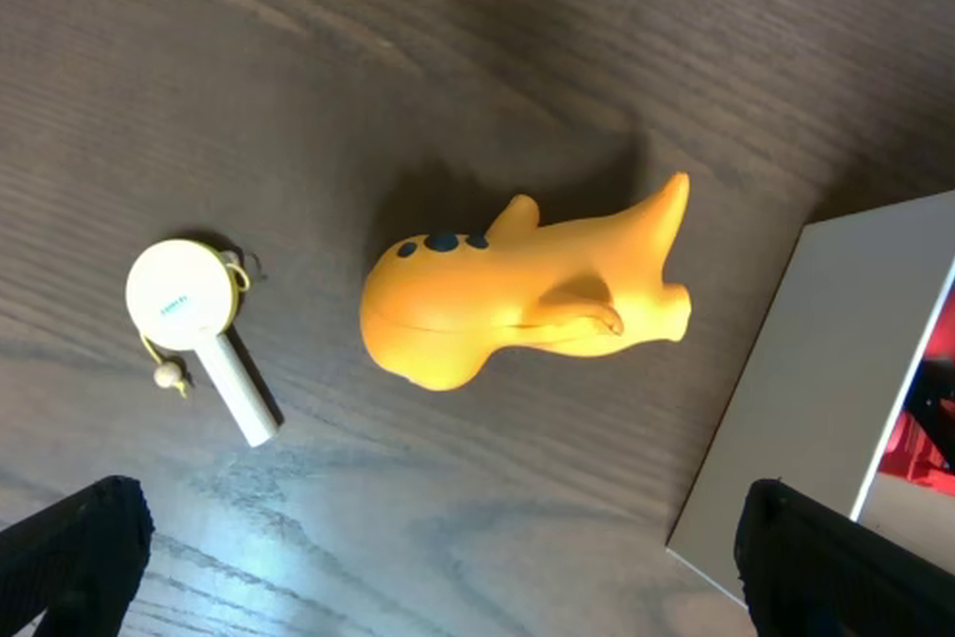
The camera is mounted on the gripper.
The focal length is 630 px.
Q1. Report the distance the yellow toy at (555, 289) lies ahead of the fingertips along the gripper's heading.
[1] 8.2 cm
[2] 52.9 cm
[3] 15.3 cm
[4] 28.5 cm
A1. [3] 15.3 cm

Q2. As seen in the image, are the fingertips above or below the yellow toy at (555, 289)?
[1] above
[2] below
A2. [2] below

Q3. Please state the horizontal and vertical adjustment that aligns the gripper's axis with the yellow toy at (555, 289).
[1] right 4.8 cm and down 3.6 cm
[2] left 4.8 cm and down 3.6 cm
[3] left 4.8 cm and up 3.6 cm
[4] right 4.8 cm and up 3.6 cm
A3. [1] right 4.8 cm and down 3.6 cm

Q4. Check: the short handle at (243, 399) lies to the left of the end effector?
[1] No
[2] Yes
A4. [2] Yes

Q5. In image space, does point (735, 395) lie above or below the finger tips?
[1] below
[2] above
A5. [2] above

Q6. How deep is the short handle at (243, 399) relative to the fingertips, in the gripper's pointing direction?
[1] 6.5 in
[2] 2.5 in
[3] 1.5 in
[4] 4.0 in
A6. [1] 6.5 in

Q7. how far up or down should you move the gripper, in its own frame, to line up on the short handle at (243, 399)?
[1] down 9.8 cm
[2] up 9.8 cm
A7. [1] down 9.8 cm

